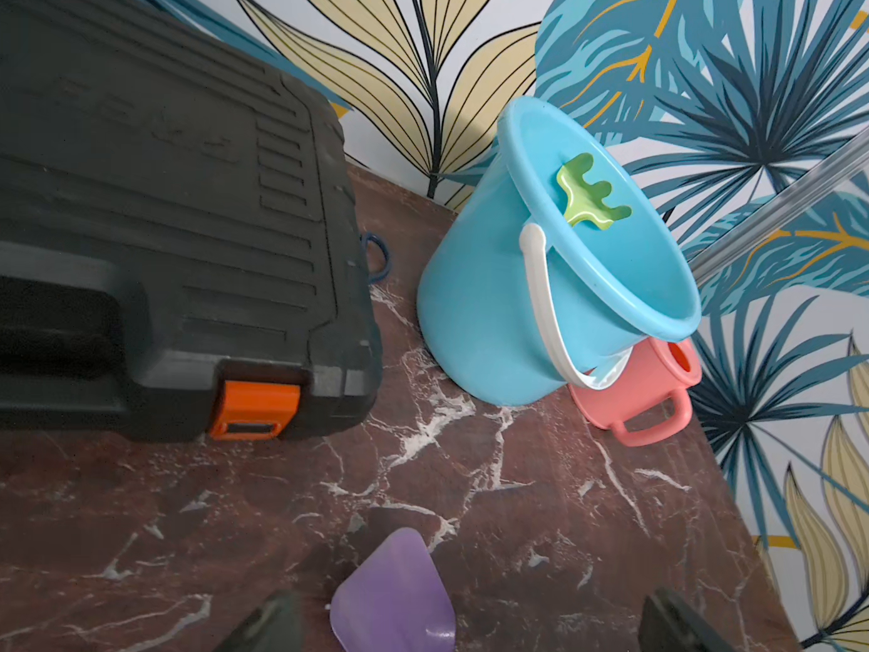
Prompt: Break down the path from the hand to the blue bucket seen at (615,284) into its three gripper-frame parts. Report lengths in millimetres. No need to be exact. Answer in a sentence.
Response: Go 90 mm to the right, 14 mm up and 190 mm forward.

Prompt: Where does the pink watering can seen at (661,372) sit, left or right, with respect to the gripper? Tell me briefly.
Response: Easy: right.

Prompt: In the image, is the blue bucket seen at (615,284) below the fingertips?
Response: No.

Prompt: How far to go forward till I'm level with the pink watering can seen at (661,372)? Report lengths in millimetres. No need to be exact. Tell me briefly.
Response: About 329 mm, forward only.

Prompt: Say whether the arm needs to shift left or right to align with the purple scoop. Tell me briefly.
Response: The purple scoop? left.

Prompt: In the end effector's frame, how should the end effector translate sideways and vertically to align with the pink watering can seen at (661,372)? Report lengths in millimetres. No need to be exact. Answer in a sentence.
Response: The in-plane displacement from the gripper axis to the pink watering can seen at (661,372) amounts to 201 mm to the right and 116 mm down.

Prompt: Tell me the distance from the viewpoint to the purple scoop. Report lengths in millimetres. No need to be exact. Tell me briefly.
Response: Roughly 246 mm from the viewpoint.

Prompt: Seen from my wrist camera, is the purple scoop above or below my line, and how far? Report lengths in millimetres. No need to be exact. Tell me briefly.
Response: A correction of 141 mm down.

